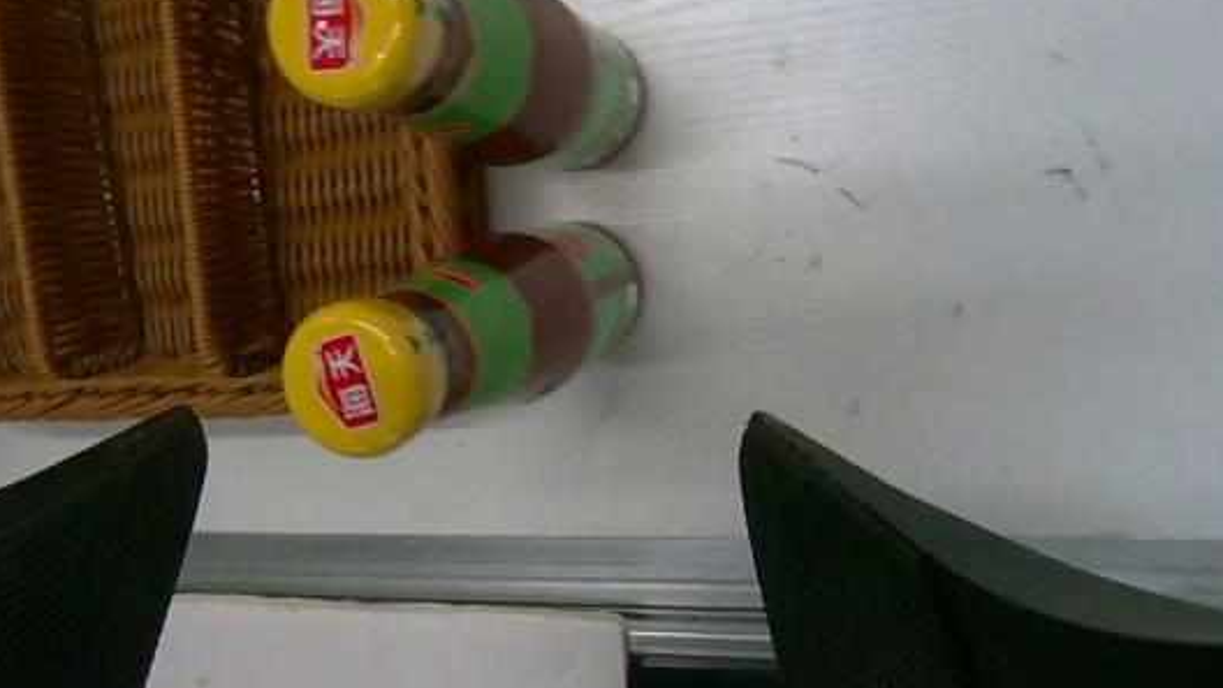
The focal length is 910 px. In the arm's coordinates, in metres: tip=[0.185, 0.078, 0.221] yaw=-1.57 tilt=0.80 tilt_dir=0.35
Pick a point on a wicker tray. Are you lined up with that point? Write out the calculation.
Wicker tray: pixel (98, 207)
Going straight down, the gripper lands at: (676, 296)
Offset right in the picture ≈ -0.257 m
Offset up in the picture ≈ 0.030 m
Picture right, in the arm's axes = (cos(yaw), sin(yaw)) = (cos(-1.57), sin(-1.57)) = (0.001, -1.000)
Picture up, in the arm's axes = (-sin(yaw), cos(yaw)) = (1.000, 0.001)
Move = offset right · picture right + offset up · picture up = -0.257 · (0.001, -1.000) + 0.030 · (1.000, 0.001) = (0.030, 0.257) m
Target = tip + move = (0.185, 0.078) + (0.030, 0.257) = (0.215, 0.335) m
Distance to move = √(0.030² + 0.257²) = 0.259 m
Lined up (within 0.02 m)? 0.259 ≥ 0.02, so no
